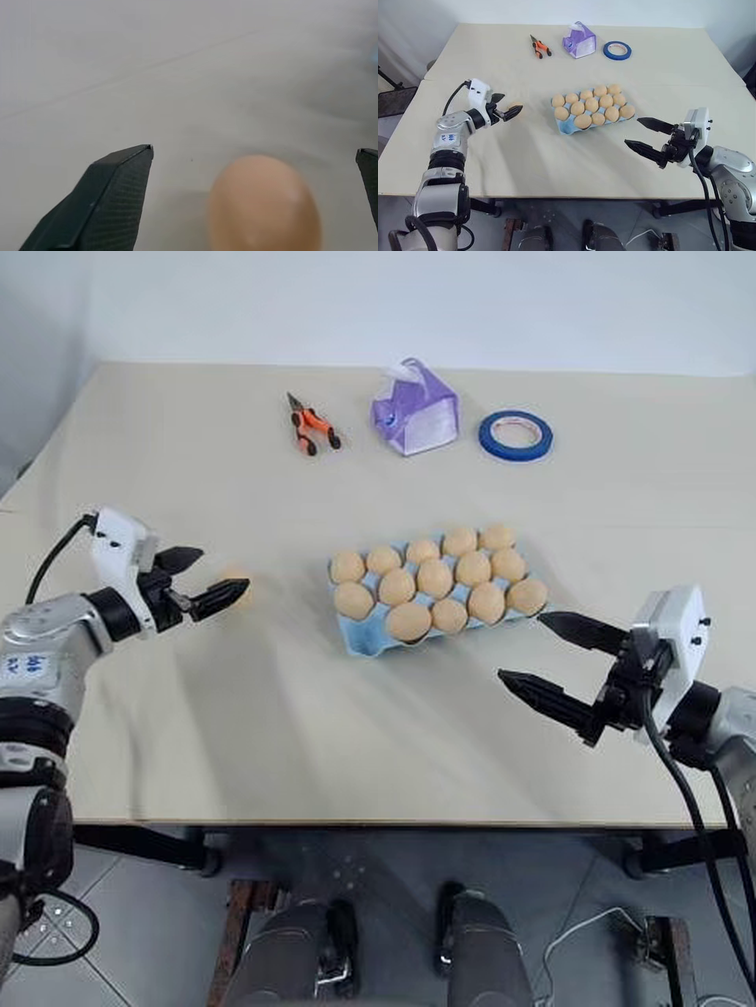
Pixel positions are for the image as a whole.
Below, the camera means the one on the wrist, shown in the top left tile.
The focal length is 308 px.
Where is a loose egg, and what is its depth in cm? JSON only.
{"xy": [264, 222], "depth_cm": 9.3}
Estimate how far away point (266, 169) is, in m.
0.108
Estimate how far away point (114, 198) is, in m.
0.069
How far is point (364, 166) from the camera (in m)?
0.096
